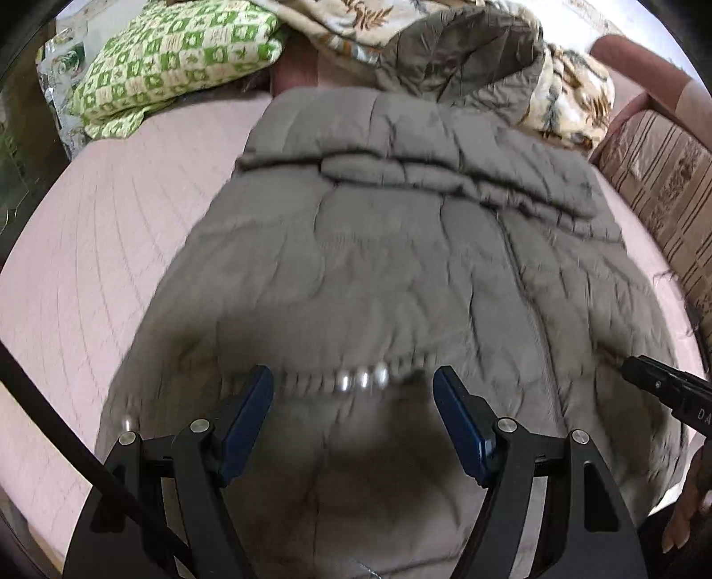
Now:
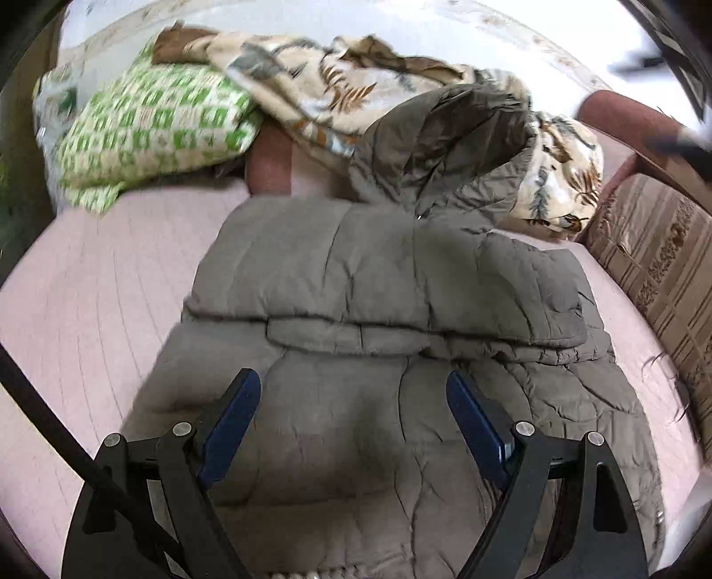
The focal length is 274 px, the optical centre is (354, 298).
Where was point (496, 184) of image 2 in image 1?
[509, 90]
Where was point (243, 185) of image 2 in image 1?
[269, 96]
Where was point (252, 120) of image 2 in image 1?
[278, 38]
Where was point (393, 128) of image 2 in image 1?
[413, 37]
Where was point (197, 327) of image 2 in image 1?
[250, 174]
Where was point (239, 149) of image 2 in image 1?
[269, 60]
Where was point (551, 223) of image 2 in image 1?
[563, 137]
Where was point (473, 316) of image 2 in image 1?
[496, 165]
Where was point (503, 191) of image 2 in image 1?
[516, 97]
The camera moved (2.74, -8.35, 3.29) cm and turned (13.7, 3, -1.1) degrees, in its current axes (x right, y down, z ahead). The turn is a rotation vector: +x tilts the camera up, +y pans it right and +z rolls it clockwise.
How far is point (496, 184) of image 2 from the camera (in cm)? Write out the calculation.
Same point in image 1: (509, 90)
Lens distortion: too large to triangulate
Estimated depth ≈ 36.6 cm
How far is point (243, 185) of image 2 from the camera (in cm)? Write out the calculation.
Same point in image 1: (269, 96)
Lens distortion: too large to triangulate
Estimated depth ≈ 49.0 cm
